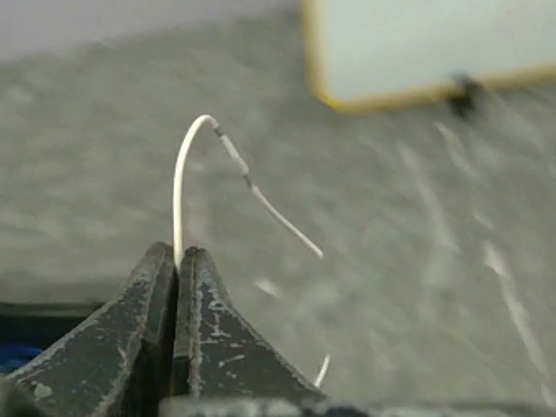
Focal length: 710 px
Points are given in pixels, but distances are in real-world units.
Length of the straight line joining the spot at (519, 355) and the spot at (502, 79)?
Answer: 9.4 inches
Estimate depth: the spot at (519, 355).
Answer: 21.5 inches
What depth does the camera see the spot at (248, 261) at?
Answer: 22.6 inches
